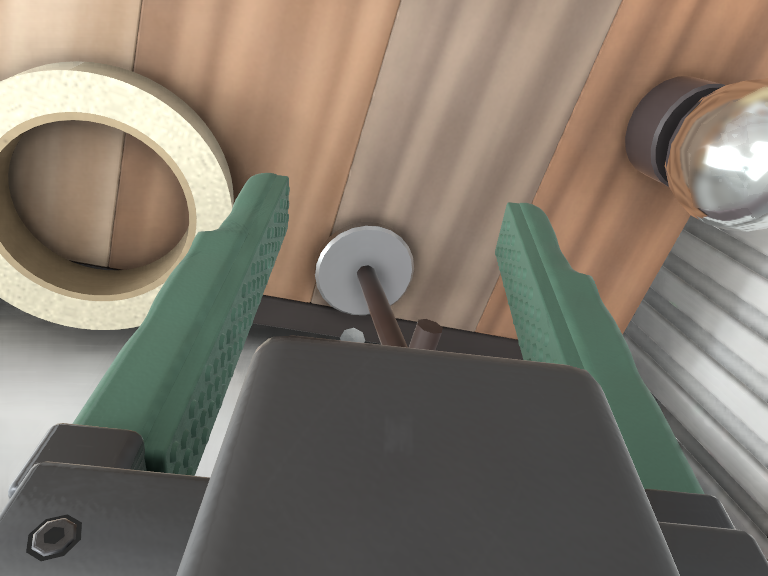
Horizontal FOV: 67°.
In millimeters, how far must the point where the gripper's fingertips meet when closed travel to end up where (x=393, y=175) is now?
121

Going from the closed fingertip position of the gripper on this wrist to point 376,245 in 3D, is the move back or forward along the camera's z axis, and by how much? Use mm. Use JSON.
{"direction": "forward", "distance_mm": 123}

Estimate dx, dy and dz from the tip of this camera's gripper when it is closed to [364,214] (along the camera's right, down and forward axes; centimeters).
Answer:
(-1.3, -1.6, 12.2)

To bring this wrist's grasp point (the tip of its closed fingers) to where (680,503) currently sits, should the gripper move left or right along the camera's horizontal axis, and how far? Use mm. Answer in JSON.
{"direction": "right", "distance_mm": 37}

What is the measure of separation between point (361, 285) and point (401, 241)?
0.03 meters

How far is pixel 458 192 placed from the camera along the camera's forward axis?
0.29 meters

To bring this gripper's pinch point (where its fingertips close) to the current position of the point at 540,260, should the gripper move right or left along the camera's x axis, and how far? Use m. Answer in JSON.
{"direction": "right", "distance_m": 0.034}

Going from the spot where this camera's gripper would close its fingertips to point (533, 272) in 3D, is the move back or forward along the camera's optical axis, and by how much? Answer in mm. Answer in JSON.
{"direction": "back", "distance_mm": 36}

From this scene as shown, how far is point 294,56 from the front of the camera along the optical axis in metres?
0.25

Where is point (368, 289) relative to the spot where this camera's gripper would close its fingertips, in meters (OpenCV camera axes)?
(-0.011, 0.022, 0.107)

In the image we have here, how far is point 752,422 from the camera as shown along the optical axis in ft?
1.24

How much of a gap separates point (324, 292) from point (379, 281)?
32mm

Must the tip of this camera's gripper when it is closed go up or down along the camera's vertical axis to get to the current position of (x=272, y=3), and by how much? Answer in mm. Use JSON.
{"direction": "up", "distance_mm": 96}

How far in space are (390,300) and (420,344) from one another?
0.10 meters

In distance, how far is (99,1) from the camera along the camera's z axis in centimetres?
22.4

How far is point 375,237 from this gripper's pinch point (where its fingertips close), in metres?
0.12

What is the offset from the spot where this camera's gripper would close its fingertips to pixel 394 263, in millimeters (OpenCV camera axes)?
(2, 9, 130)

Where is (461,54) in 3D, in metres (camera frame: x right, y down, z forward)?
(0.035, -0.106, 0.262)

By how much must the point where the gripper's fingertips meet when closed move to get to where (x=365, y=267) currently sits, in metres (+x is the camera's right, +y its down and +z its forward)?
(-0.013, 0.011, 0.125)

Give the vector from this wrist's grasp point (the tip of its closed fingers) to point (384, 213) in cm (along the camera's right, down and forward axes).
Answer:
(-0.3, -1.7, 12.4)
